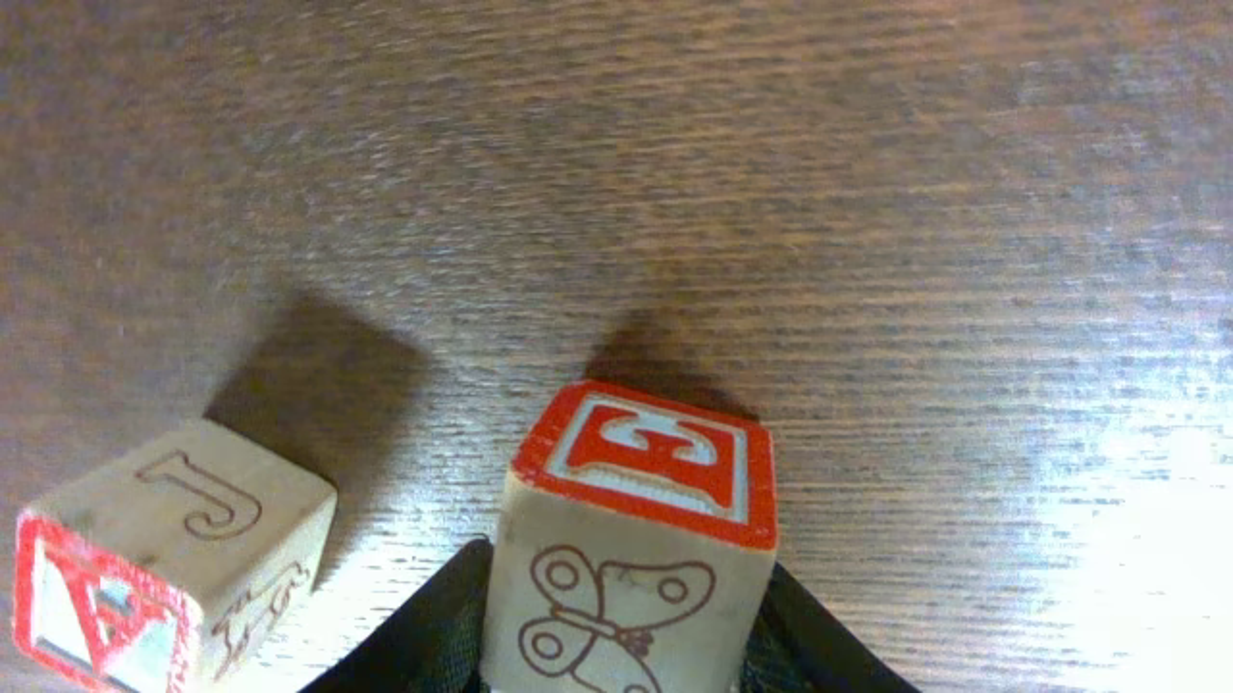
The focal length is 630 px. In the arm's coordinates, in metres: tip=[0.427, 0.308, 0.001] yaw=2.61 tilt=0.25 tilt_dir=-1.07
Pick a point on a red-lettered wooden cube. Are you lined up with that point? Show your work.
Red-lettered wooden cube: pixel (636, 536)
Where the gripper would land: (609, 573)
Gap right in the picture ~ 0.008 m
Gap up in the picture ~ 0.022 m
Picture right, in the arm's axes = (cos(yaw), sin(yaw)) = (cos(2.61), sin(2.61)) = (-0.862, 0.507)
Picture up, in the arm's axes = (-sin(yaw), cos(yaw)) = (-0.507, -0.862)
Move = gap right * picture right + gap up * picture up = 0.008 * (-0.862, 0.507) + 0.022 * (-0.507, -0.862) = (-0.018, -0.015) m
Target = tip + move = (0.427, 0.308) + (-0.018, -0.015) = (0.409, 0.293) m
Distance to move = sqrt((-0.018)**2 + (-0.015)**2) = 0.023 m
Lined up (within 0.02 m)? 0.023 >= 0.02, so no
